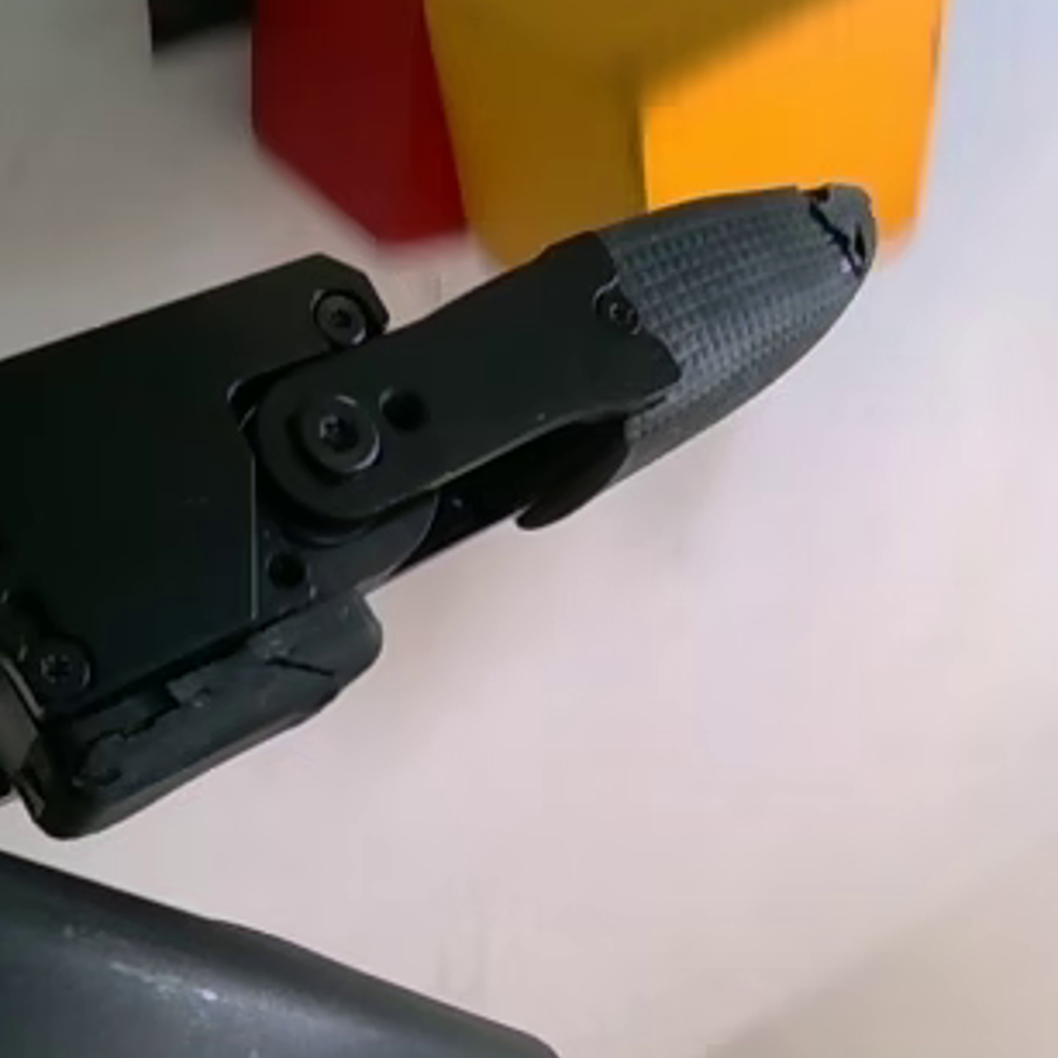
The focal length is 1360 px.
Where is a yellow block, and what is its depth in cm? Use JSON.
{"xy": [649, 43], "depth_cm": 15.8}
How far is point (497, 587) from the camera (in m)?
0.358
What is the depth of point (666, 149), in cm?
15.9
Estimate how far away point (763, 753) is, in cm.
51.3
